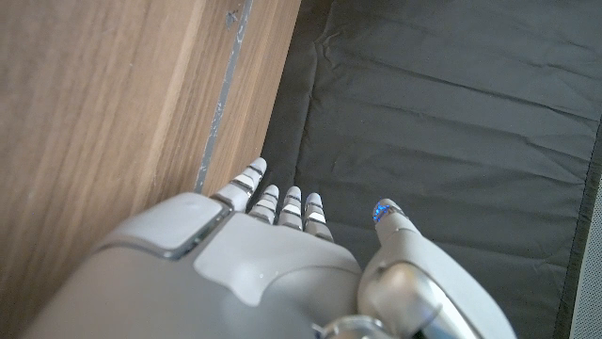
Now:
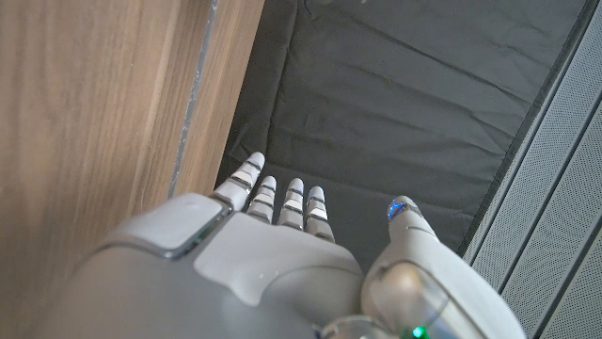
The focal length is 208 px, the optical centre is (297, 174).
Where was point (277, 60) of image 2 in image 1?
[299, 107]
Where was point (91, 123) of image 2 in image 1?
[53, 134]
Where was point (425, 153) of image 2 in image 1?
[481, 190]
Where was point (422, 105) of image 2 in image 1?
[465, 136]
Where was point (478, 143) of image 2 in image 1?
[544, 173]
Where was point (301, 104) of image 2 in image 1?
[328, 147]
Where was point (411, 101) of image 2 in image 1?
[450, 133]
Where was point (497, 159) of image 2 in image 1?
[574, 190]
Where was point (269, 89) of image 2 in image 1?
[293, 136]
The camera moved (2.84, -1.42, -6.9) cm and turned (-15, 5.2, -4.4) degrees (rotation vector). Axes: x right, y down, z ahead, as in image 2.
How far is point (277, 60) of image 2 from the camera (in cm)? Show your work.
Same point in image 1: (299, 107)
Lens distortion: small, but non-square pixels can throw off triangulation
Depth ≈ 50.3 cm
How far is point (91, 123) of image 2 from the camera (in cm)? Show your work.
Same point in image 1: (53, 134)
Lens distortion: small
Corrected for the turn = (53, 134) rotated by (15, -5.2, 4.4) degrees = (-24, 38)
Disparity in x = -24 − 91 = -115 px
Pixels from centre = -24 − 297 = -321 px
Depth = (focal length × move right − pixels from centre × move ahead) ÷ disparity = (208 × 2.84 − (-321) × (-6.9)) ÷ (-115) = (590.72 − 2214.9) ÷ (-115) = -1624.18 ÷ (-115) = 14.1 cm
